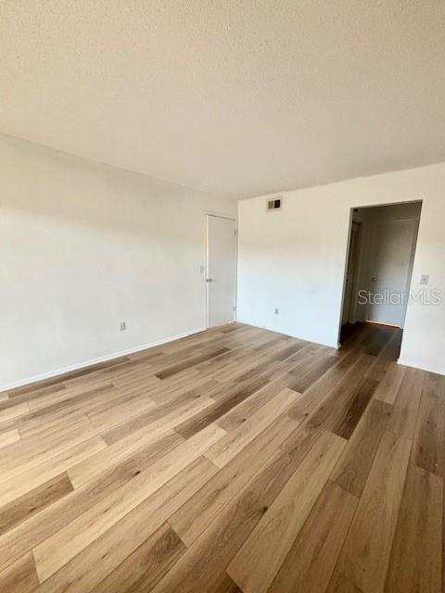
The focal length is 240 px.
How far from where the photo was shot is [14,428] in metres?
1.92

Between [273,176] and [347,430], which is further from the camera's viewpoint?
[273,176]

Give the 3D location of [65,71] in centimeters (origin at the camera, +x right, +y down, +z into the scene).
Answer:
(-94, -135, 145)

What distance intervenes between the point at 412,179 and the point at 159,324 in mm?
3794

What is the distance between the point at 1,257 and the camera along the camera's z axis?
2293 mm

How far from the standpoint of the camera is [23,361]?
2.53m

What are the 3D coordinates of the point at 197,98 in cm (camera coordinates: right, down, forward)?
(-17, -137, 167)

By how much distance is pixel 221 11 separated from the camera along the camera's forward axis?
1.09 meters

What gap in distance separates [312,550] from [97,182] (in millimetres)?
3594

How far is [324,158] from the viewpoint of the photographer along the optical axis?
2658 millimetres

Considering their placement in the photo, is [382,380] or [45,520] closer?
[45,520]

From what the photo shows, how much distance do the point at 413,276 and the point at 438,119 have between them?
68.1 inches

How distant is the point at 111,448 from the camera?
1731 millimetres

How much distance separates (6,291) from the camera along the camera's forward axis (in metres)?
2.36

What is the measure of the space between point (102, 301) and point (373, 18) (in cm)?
321

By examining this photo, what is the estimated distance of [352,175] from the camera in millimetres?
3156

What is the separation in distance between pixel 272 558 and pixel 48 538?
108cm

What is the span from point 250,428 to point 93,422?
4.28 feet

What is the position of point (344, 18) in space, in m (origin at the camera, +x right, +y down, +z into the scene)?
(0.56, -1.27, 1.11)

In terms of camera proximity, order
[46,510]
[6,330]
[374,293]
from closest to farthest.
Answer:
[46,510] → [6,330] → [374,293]

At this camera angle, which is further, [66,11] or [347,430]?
[347,430]

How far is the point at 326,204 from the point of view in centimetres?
355

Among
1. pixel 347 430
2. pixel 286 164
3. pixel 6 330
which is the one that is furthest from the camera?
pixel 286 164
